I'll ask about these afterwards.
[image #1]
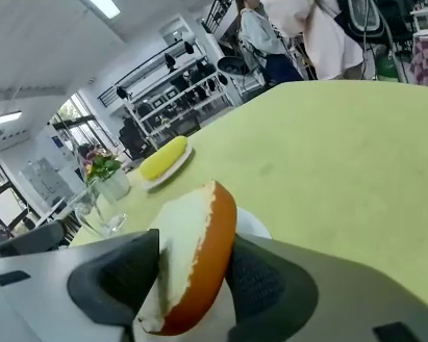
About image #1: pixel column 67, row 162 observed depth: 3.76 meters.
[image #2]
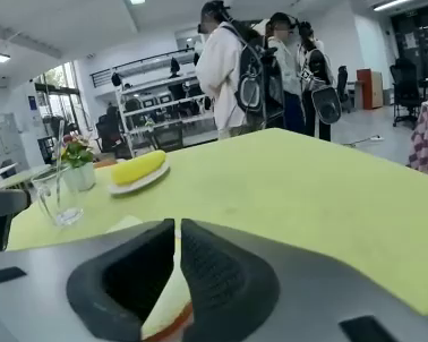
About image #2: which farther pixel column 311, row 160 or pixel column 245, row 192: Pixel column 311, row 160.
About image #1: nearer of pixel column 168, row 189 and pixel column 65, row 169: Pixel column 168, row 189.
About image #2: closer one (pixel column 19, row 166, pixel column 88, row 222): Pixel column 88, row 222.
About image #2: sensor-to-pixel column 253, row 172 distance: 0.38 meters.
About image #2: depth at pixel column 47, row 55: 1.96 meters.
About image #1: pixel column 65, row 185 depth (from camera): 3.21 meters.
